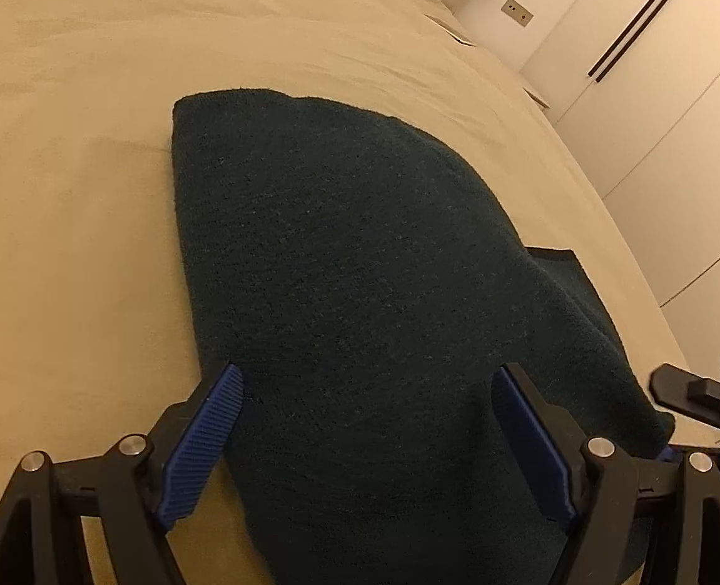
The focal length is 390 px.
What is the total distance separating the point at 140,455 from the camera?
0.068 metres

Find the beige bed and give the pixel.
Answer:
(34, 143)

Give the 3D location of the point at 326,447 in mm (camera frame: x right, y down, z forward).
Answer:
(-11, 50, 120)

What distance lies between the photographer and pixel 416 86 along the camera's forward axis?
436 millimetres

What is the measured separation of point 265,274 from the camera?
148 mm

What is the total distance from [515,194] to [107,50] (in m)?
0.412

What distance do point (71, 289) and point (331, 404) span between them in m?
0.117

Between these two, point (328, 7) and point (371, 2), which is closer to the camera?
point (328, 7)

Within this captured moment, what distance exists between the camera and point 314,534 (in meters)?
0.105

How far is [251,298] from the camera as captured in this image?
0.468 ft

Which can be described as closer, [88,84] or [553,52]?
[88,84]

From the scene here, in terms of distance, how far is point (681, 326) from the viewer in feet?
3.265

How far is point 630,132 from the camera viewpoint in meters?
1.241

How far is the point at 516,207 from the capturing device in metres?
0.362

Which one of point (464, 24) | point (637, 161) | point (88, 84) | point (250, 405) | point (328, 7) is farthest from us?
point (464, 24)

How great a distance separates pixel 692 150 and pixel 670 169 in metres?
0.125

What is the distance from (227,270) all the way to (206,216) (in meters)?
0.033

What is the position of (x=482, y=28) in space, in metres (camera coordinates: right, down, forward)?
(0.645, -1.381, 1.639)

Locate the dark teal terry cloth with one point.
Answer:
(378, 268)
